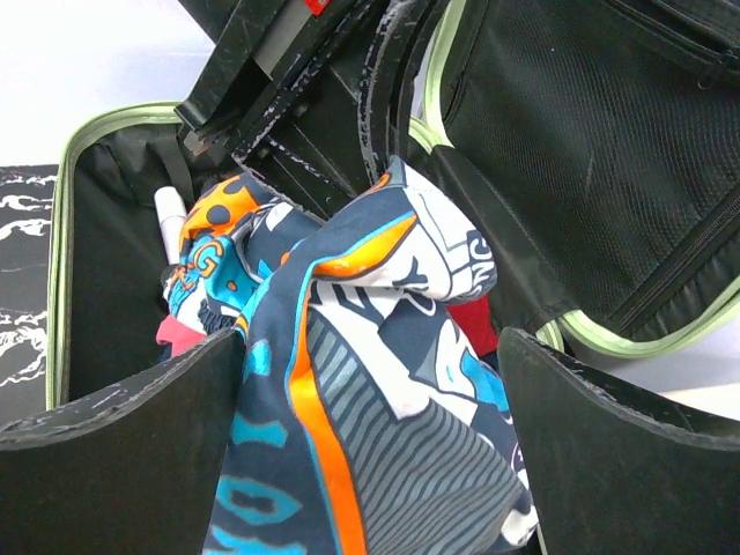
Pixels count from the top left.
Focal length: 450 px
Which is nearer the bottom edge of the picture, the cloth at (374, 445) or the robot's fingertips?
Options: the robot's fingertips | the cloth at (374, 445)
the cloth at (374, 445)
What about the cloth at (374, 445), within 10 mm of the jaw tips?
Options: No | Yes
No
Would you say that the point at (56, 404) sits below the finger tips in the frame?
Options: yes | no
yes
